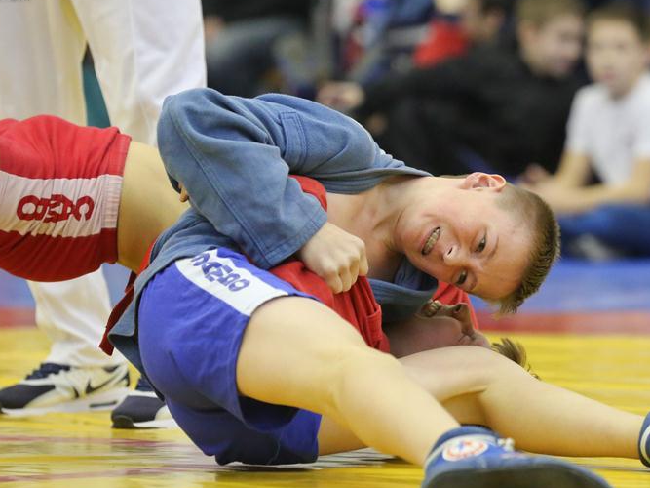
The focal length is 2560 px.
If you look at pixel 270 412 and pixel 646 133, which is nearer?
pixel 270 412

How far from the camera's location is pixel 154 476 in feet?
14.3

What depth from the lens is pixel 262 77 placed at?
17.4m

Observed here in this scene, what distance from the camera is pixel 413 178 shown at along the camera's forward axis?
201 inches

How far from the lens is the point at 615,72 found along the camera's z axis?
14.7m

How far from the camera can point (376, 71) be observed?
17728 mm

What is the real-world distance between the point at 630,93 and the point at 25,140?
10002mm

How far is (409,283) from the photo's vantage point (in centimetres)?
507

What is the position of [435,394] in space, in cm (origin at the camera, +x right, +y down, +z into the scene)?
(20, 27, 461)

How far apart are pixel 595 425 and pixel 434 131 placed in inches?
457

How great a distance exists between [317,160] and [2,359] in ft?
10.3

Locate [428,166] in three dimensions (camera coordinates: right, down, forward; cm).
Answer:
(64, -48, 1599)

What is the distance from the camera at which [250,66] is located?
56.2 ft

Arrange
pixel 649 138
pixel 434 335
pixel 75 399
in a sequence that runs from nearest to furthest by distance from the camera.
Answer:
1. pixel 434 335
2. pixel 75 399
3. pixel 649 138

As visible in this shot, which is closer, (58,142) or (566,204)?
(58,142)

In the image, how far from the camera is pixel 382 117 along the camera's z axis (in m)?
16.5

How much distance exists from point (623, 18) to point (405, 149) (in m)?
2.02

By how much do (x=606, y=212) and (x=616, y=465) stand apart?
33.8 ft

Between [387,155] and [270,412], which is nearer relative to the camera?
[270,412]

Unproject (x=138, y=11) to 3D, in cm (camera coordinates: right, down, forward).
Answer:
(-45, -56, 617)

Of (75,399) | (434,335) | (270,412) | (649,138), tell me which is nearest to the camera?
(270,412)

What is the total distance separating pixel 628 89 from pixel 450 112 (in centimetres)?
150

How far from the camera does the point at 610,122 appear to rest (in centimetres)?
1495
